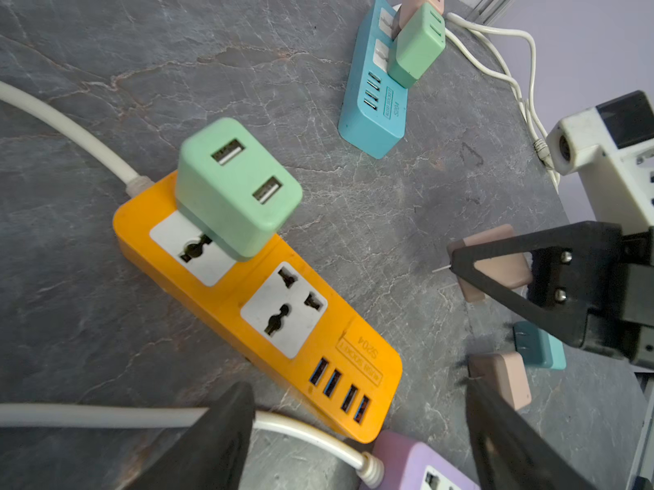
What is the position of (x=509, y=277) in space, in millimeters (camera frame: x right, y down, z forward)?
(119, 20, 169)

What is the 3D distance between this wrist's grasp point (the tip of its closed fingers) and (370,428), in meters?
0.066

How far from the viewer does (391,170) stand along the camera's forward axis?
25.4cm

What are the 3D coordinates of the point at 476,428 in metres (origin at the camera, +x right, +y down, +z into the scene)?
(0.047, 0.054, 0.083)

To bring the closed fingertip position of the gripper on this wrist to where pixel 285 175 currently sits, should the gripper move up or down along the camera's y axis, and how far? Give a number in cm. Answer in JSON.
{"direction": "up", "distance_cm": 7.5}

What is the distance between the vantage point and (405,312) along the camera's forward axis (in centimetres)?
21.5

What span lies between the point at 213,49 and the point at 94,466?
0.228 meters

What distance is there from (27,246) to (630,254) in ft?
0.958

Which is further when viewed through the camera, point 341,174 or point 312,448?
point 341,174

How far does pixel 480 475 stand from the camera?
0.081 meters

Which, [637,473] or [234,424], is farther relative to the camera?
[637,473]

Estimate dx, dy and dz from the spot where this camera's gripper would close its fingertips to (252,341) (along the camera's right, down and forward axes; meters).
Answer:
(-0.043, -0.008, 0.037)

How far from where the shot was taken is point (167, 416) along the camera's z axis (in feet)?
0.446

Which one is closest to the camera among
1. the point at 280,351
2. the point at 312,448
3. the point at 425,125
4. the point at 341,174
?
the point at 280,351

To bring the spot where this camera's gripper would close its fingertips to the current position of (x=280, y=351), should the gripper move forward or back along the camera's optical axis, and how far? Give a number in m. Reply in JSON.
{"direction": "forward", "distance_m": 0.041}

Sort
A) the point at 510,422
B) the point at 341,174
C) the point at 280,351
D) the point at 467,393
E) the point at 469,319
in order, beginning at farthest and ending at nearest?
1. the point at 469,319
2. the point at 341,174
3. the point at 280,351
4. the point at 467,393
5. the point at 510,422

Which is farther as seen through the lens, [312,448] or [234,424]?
[312,448]

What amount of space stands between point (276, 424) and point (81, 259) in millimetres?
119

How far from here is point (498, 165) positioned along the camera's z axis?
14.25 inches

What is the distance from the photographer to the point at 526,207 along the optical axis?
0.366 meters

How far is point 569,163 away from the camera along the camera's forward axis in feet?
0.562

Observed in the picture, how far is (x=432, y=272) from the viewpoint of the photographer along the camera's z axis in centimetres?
24.1

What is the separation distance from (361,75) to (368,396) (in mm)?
221

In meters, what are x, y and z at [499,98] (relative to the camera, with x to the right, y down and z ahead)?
(0.289, -0.230, 0.430)

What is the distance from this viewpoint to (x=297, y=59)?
9.37 inches

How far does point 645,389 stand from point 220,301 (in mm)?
679

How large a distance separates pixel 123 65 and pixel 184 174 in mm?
122
